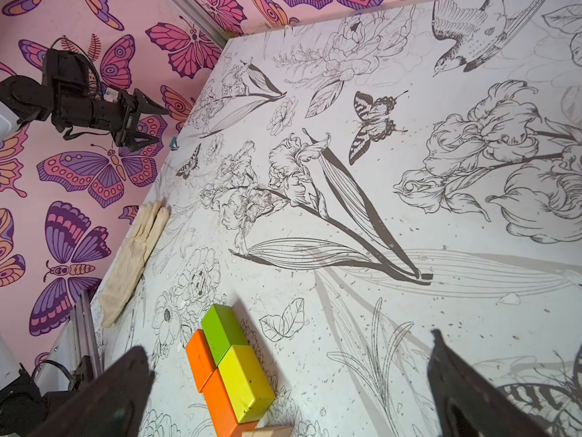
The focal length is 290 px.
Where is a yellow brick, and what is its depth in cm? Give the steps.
Pixel: (249, 391)
Edges: (226, 389), (264, 375)
Span in the image = √((264 − 226)² + (389 − 375)²) = 40 px
Actual span ≈ 4.1 cm
Distance from the camera = focal length × actual span ÷ span in the image = 290 × 4.1 ÷ 40 = 29.7 cm
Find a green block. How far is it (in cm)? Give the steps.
Pixel: (218, 324)
Edges: (206, 338), (239, 323)
Span in the image = √((239 − 206)² + (338 − 323)²) = 36 px
Actual span ≈ 4.1 cm
Distance from the camera = focal length × actual span ÷ span in the image = 290 × 4.1 ÷ 36 = 33.0 cm
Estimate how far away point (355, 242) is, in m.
0.291
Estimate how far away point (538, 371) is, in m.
0.178
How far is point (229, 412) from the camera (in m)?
0.281
